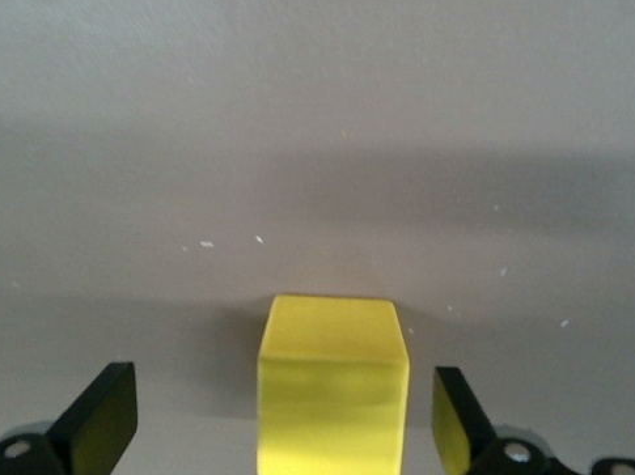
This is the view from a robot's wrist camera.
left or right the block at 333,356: Right
